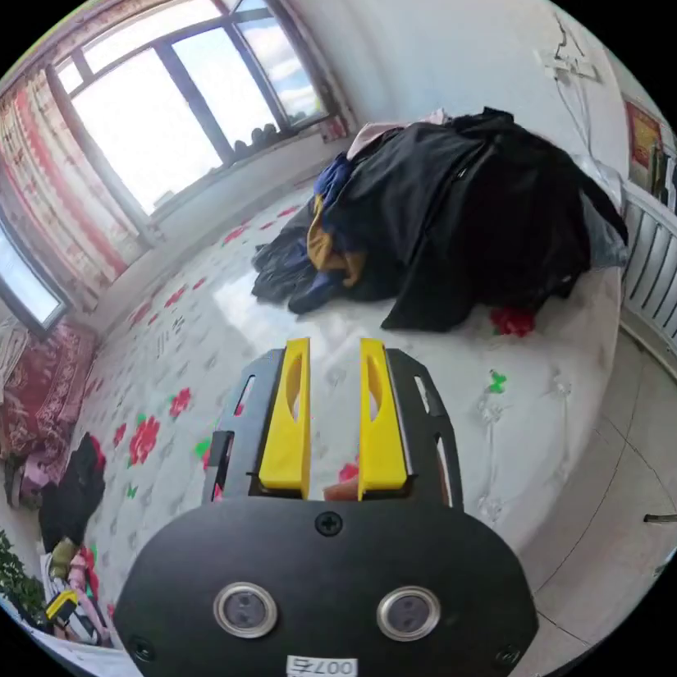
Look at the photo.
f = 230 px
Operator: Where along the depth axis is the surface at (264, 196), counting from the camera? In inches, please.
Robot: 60.2 in
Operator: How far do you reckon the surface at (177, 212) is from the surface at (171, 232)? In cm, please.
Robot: 15.1 cm
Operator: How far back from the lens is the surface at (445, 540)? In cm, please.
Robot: 3.8 cm
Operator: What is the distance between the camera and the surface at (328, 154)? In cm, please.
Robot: 165.7 cm
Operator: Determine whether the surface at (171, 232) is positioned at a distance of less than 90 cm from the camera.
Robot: No
